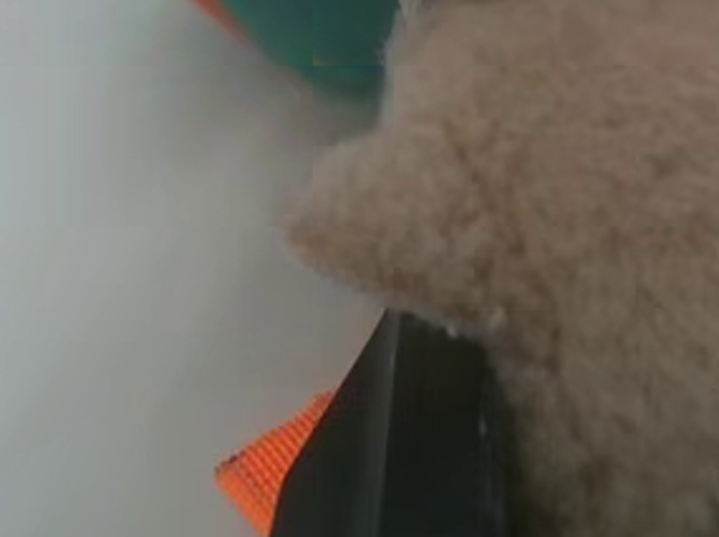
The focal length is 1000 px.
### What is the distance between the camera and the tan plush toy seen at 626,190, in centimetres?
7

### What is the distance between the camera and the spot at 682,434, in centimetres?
6

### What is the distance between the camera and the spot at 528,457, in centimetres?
7

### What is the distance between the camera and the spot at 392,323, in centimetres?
7

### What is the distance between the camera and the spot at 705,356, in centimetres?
6

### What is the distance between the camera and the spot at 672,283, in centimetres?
6

